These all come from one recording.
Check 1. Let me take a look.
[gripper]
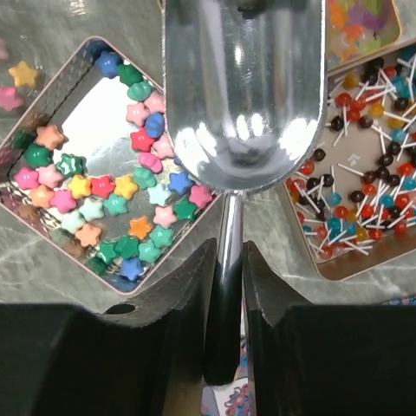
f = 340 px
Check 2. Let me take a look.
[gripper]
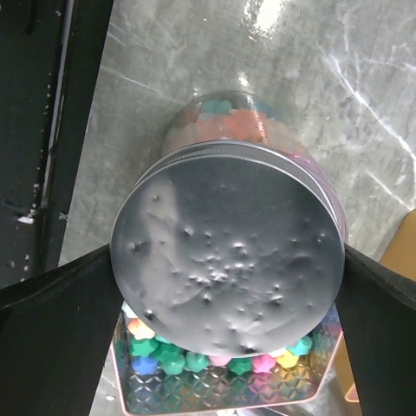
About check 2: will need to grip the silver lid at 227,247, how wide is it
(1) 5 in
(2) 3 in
(2)
